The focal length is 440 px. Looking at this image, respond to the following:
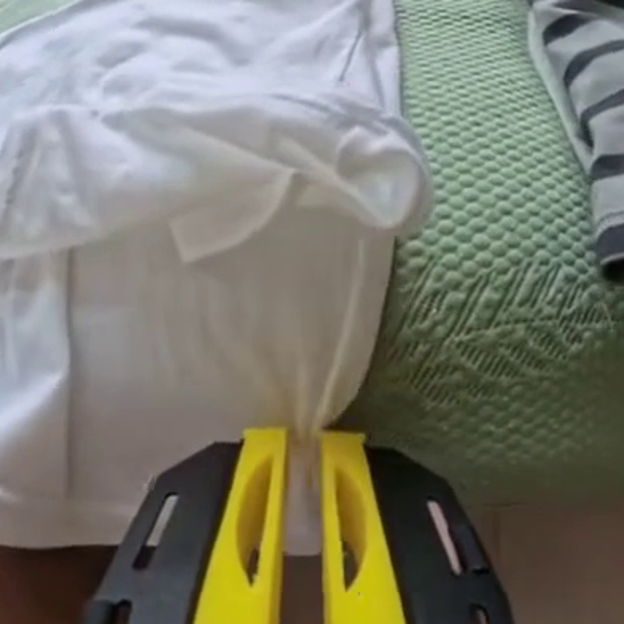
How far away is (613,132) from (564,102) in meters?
0.06

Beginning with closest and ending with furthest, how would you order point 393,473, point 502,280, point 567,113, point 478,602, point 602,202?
point 478,602 < point 393,473 < point 602,202 < point 502,280 < point 567,113

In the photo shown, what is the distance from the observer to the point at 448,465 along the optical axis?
0.16m

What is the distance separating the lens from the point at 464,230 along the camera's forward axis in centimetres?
15.8

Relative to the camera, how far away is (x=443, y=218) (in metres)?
0.16

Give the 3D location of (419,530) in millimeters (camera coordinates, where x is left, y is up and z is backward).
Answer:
(-22, -42, -78)

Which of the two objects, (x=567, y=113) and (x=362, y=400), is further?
(x=567, y=113)

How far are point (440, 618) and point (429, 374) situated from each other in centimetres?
10.0

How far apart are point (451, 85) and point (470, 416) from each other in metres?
0.15

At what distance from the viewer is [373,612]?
6.1cm

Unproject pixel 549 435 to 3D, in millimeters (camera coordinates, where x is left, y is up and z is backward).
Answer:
(-94, -43, -156)

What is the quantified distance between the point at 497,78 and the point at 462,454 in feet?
0.58

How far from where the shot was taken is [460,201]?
162 millimetres

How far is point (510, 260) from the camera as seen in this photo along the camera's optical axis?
0.15m

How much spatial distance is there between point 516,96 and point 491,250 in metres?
0.10

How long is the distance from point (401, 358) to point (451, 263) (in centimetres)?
3.8

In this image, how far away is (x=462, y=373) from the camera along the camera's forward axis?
0.501ft

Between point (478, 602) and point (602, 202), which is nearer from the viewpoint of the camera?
point (478, 602)

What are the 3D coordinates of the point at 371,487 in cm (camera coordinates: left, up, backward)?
(-1.3, -3.7, -9.0)

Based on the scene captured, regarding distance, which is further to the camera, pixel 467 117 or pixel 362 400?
pixel 467 117

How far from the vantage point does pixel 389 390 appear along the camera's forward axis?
6.05 inches

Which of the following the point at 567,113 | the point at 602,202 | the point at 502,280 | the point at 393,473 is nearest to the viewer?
the point at 393,473

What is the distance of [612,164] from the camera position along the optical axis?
12.9 cm
